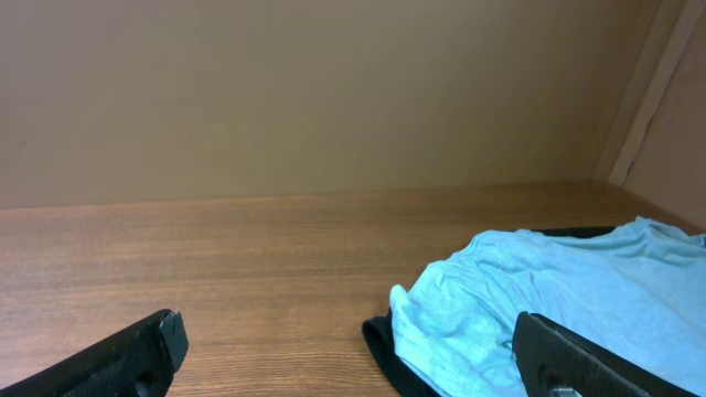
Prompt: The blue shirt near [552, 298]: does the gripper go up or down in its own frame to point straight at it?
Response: Move down.

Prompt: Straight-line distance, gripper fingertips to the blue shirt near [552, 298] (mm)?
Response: My estimate: 356 mm.

